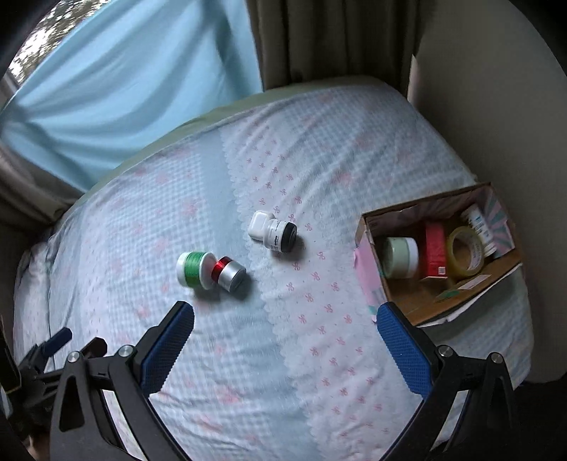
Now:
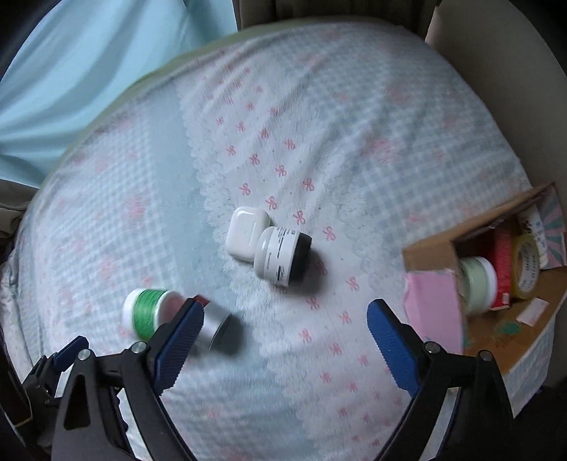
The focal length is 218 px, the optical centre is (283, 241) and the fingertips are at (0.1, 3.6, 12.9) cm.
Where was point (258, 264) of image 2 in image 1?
[264, 239]
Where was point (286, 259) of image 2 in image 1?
[279, 233]
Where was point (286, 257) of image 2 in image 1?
[279, 232]
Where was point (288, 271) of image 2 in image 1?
[280, 240]
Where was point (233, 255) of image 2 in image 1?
[252, 237]
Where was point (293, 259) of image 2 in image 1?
[283, 233]
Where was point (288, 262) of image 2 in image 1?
[280, 235]
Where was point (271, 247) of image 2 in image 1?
[272, 228]
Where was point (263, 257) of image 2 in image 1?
[267, 233]
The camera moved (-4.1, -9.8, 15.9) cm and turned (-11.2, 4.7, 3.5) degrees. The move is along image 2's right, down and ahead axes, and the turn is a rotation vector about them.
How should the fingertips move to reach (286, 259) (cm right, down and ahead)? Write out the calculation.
In image 1: (279, 233)
Lens distortion: small
Without the rotation = (279, 233) rotated by (11.2, -4.7, -3.5) degrees = (259, 190)
Shift in y = 190 − 259 = -69 px
Pixels from centre = 190 − 241 = -51 px
Depth = (focal length × move down − pixels from centre × move ahead) ÷ shift = (218 × (-9.8) − (-51) × 15.9) ÷ (-69) = (-2136.4 − (-810.9)) ÷ (-69) = -1325.5 ÷ (-69) = 19.2 cm
Right of the camera = (x − centre x) × depth ÷ focal length = (286 − 283) × 19.2 ÷ 218 = 0.3 cm
Down from the camera = (y − centre y) × depth ÷ focal length = (259 − 241) × 19.2 ÷ 218 = 1.6 cm
From the fingertips = (right, down, depth) − fingertips = (0.3, 1.6, 19.2) − (0.1, 3.6, 12.9) = (0.2, -2.0, 6.3) cm
Would the fingertips close on that exact spot? no
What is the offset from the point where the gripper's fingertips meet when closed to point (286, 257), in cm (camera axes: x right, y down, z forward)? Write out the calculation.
In image 1: (279, 232)
Lens distortion: small
Without the rotation = (279, 232) rotated by (11.2, -4.7, -3.5) degrees = (259, 189)
Shift in y = 189 − 257 = -68 px
Pixels from centre = 189 − 241 = -52 px
Depth = (focal length × move down − pixels from centre × move ahead) ÷ shift = (218 × (-9.8) − (-52) × 15.9) ÷ (-68) = (-2136.4 − (-826.8)) ÷ (-68) = -1309.6 ÷ (-68) = 19.3 cm
Right of the camera = (x − centre x) × depth ÷ focal length = (286 − 283) × 19.3 ÷ 218 = 0.3 cm
Down from the camera = (y − centre y) × depth ÷ focal length = (257 − 241) × 19.3 ÷ 218 = 1.4 cm
From the fingertips = (right, down, depth) − fingertips = (0.3, 1.4, 19.3) − (0.1, 3.6, 12.9) = (0.2, -2.2, 6.4) cm
Would the fingertips close on that exact spot? no
